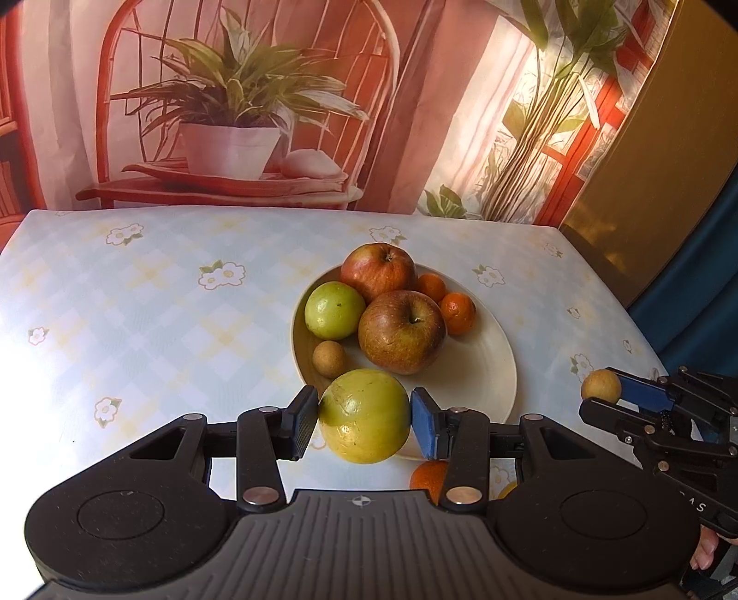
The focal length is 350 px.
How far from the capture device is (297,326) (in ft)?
0.85

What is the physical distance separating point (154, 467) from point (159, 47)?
1.501 ft

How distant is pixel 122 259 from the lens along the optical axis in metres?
0.28

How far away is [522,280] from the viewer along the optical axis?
42.7 centimetres

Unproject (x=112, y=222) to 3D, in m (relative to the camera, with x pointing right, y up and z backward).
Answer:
(-0.289, 0.103, -0.314)

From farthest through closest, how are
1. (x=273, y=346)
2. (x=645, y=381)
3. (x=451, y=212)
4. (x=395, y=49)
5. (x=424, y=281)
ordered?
(x=451, y=212) > (x=395, y=49) > (x=424, y=281) > (x=273, y=346) > (x=645, y=381)

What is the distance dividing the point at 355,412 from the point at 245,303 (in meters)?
0.19

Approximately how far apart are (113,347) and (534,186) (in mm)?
721

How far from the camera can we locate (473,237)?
0.47 meters

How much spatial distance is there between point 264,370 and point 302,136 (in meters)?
0.34

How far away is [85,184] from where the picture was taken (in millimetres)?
374

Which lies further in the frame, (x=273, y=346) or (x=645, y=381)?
(x=273, y=346)

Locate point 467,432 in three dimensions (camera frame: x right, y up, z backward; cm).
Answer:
(2.9, -3.3, -8.8)

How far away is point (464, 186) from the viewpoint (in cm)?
58.9

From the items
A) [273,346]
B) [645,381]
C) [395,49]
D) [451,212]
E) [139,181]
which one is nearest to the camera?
[645,381]

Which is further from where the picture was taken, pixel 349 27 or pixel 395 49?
pixel 395 49

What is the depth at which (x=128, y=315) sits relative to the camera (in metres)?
0.25

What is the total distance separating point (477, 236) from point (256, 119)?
13.73 inches

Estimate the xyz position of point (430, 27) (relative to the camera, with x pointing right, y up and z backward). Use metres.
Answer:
(0.090, 0.375, -0.334)

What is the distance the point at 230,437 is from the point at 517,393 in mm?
286

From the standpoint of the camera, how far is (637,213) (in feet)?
1.95

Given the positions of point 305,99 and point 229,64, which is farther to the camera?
point 305,99

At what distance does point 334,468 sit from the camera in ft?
0.73
